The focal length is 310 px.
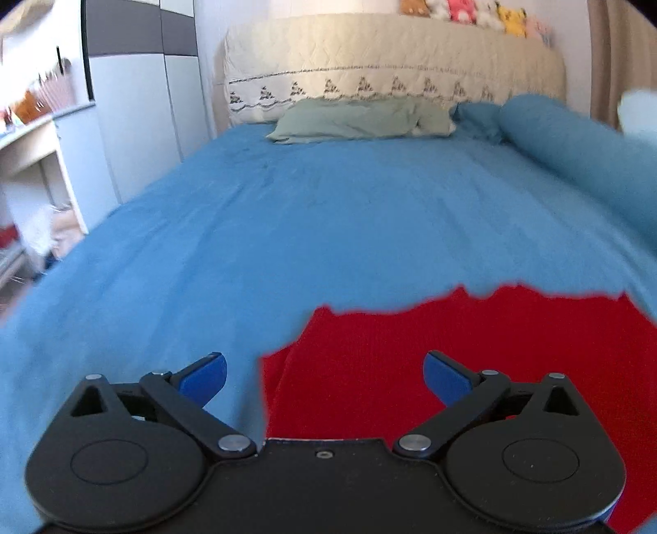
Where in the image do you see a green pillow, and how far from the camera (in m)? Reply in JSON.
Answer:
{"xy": [361, 121], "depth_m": 0.944}

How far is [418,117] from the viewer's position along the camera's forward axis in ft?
3.089

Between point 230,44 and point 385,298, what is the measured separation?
151.8cm

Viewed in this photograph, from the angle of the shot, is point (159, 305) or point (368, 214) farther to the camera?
point (368, 214)

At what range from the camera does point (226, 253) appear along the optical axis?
1.298 ft

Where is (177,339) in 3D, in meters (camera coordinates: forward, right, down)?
(0.273, -0.147, 0.058)

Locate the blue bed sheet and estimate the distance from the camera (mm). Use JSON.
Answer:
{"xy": [328, 214], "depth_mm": 472}

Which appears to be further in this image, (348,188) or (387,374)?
(348,188)

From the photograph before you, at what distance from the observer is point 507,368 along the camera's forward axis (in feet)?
0.717

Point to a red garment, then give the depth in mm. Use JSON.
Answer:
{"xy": [472, 353], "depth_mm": 237}

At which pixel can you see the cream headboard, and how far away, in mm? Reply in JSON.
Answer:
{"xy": [390, 69], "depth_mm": 1118}

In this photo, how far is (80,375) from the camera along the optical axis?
223 millimetres

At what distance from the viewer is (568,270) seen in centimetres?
31.8

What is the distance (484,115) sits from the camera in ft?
3.175

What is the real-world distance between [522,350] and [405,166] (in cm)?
54.1

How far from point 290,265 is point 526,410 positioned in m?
0.321

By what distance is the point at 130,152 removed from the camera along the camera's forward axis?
0.786m

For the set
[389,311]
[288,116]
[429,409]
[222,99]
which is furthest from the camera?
[222,99]

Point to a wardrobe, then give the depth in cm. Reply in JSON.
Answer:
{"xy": [139, 95], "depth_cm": 77.5}

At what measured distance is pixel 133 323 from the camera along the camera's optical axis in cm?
28.8

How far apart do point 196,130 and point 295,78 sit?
54.6 cm

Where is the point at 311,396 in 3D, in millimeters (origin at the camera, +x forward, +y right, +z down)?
(220, -11, 88)
